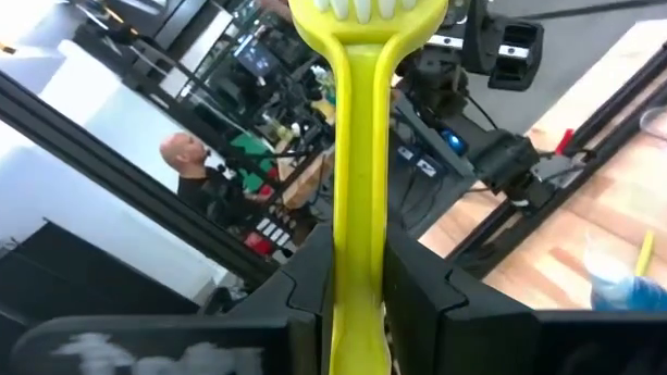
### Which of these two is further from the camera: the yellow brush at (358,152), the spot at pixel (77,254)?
The spot at pixel (77,254) is further away.

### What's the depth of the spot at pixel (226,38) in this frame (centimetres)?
Looks like 471.8 cm.

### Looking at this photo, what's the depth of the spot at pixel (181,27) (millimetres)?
4608 mm, roughly.

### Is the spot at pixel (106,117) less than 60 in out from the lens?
no

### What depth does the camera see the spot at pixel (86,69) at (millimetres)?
Roughly 3481 mm from the viewpoint.

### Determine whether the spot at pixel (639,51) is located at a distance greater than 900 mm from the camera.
no

